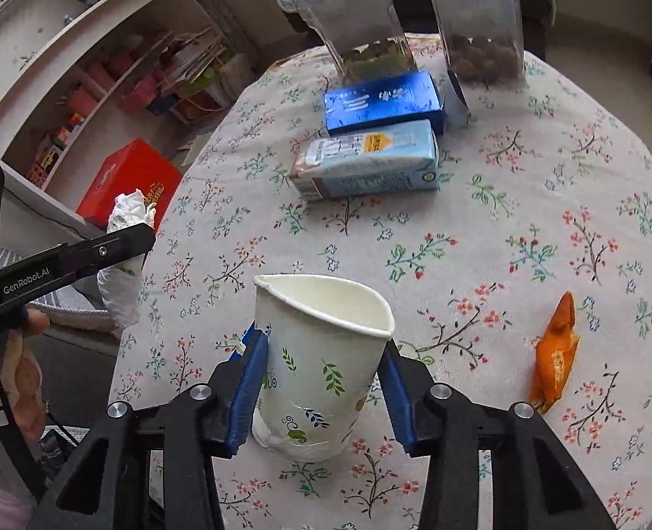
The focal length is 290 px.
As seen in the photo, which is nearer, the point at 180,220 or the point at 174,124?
the point at 180,220

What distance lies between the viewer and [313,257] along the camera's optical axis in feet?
0.81

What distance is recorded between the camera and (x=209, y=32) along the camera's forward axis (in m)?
0.88

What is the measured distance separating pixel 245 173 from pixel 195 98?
1.06 meters

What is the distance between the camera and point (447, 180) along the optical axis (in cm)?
21.9

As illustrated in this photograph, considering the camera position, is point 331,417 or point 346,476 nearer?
point 331,417

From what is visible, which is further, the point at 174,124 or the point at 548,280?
the point at 174,124

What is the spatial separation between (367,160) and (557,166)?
0.17 meters

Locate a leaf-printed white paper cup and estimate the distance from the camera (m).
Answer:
(323, 364), 0.098 m

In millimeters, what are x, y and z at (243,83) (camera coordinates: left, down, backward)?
(361, -807, -1066)

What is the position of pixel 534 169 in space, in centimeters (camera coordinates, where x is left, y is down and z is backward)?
(-17.6, -8.1, -18.8)

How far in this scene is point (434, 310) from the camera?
0.611 feet

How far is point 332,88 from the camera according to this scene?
1.114 feet

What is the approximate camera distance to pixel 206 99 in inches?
41.23

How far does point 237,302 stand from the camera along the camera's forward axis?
26.1 cm

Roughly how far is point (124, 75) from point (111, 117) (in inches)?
8.81

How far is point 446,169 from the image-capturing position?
224 millimetres

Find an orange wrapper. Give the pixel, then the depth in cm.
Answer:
[555, 350], 12.0 cm

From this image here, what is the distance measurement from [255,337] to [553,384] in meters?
0.15
